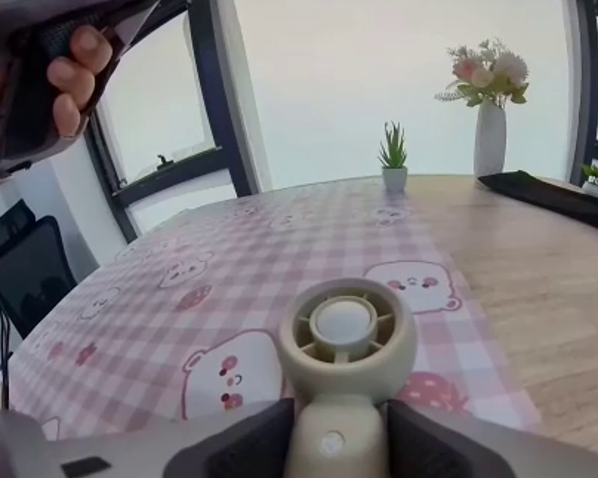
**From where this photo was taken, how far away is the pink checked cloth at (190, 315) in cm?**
20.9

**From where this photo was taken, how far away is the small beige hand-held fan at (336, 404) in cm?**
7.9

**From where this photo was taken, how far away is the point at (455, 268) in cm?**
17.7

